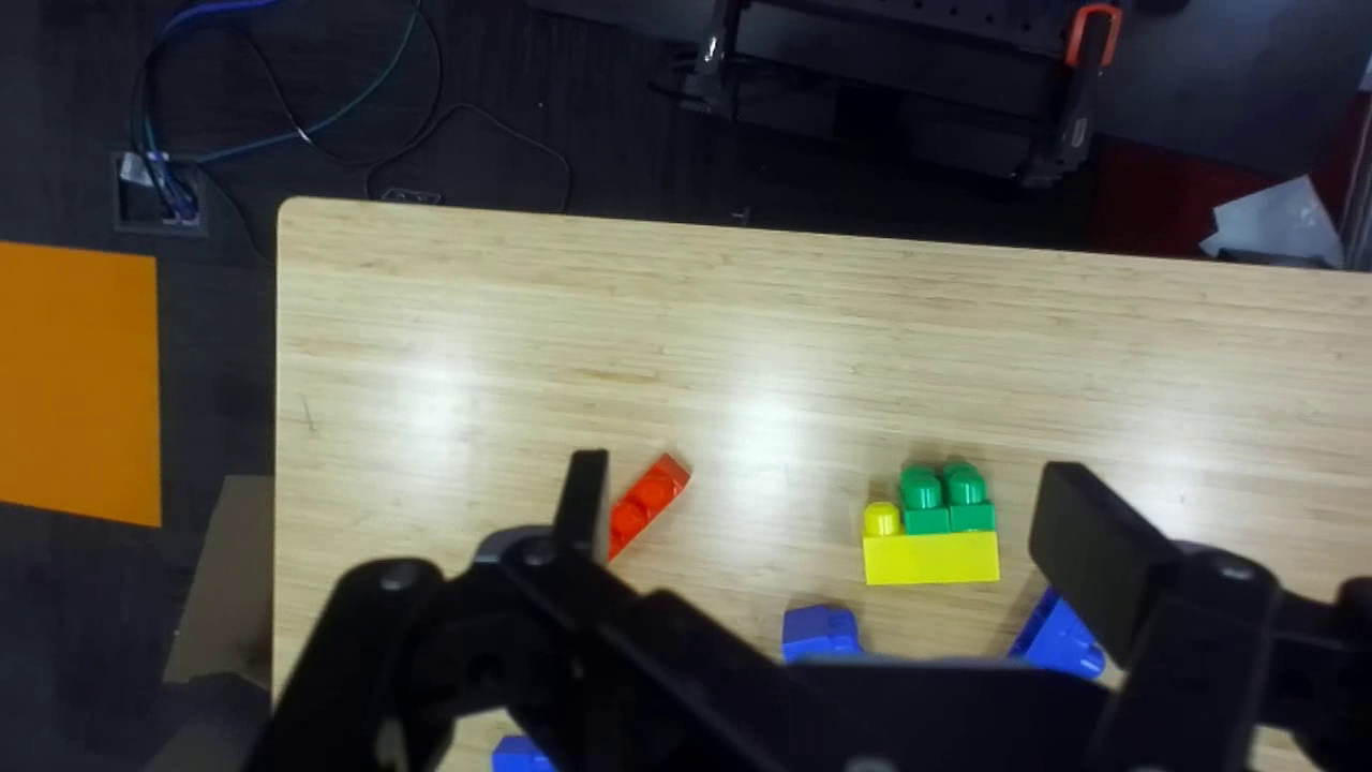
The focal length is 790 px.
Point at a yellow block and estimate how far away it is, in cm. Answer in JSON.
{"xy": [936, 559], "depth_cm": 57.7}
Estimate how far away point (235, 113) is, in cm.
162.3
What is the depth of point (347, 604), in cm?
10.1
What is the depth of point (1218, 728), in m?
0.077
